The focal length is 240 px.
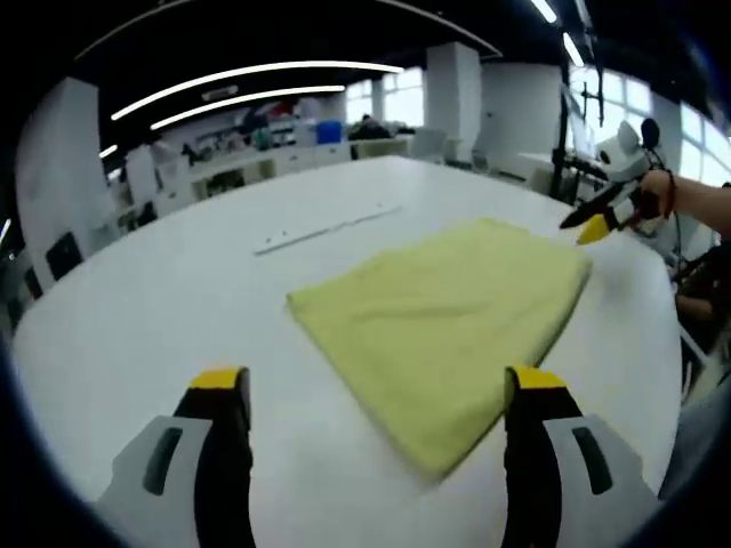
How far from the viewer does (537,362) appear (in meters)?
0.16

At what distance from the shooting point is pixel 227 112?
4113mm

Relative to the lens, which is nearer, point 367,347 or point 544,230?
point 367,347

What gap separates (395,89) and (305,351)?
20.190 feet

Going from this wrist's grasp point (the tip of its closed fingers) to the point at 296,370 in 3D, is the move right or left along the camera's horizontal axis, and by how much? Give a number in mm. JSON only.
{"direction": "left", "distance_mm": 60}

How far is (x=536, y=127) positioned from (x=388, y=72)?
3.65 m

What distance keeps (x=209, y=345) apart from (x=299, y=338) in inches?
3.87

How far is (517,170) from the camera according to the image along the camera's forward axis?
3.70 meters

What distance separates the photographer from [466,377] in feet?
0.52

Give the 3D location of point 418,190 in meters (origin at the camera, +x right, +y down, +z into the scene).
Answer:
(0.109, -0.192, 0.571)

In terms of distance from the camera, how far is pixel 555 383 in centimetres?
7.3

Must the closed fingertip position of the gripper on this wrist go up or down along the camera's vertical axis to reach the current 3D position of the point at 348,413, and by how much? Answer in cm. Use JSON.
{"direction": "down", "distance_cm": 4.9}

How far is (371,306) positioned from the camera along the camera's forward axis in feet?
0.75

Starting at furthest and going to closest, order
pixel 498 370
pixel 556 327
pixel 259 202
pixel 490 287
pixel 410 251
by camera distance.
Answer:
pixel 259 202
pixel 410 251
pixel 490 287
pixel 556 327
pixel 498 370

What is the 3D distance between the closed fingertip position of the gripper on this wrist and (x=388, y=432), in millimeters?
58

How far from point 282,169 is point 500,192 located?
1.96m

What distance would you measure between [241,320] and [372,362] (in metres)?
0.15

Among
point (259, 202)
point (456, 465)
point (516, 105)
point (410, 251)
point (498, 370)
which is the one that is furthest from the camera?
point (516, 105)

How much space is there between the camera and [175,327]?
0.21 metres

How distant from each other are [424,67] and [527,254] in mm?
5501

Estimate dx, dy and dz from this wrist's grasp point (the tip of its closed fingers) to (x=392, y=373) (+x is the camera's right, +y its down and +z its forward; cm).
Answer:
(1.6, 2.7, 4.3)

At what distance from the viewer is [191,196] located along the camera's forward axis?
5.108ft

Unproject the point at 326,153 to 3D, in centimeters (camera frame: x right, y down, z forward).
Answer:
(-47.1, -112.0, 216.3)

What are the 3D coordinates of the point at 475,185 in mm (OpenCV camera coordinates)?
(289, -235, 623)

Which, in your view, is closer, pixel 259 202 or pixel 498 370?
pixel 498 370

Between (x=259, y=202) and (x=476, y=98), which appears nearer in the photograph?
(x=259, y=202)

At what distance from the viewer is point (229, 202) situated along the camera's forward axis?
0.62 m
